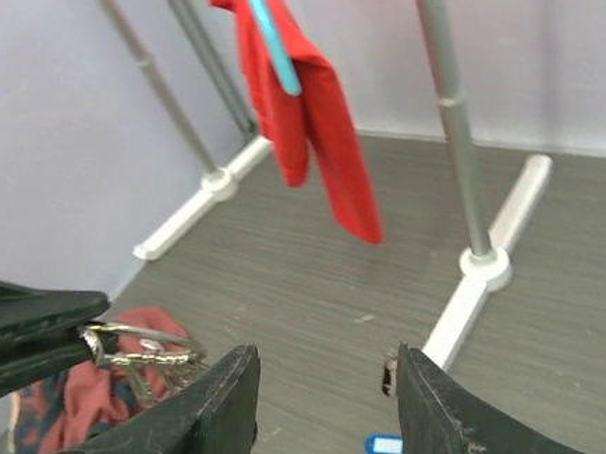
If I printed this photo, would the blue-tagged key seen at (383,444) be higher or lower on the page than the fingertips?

Lower.

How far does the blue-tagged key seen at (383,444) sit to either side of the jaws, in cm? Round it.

5 cm to the right.

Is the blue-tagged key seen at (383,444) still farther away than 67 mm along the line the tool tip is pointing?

Yes.

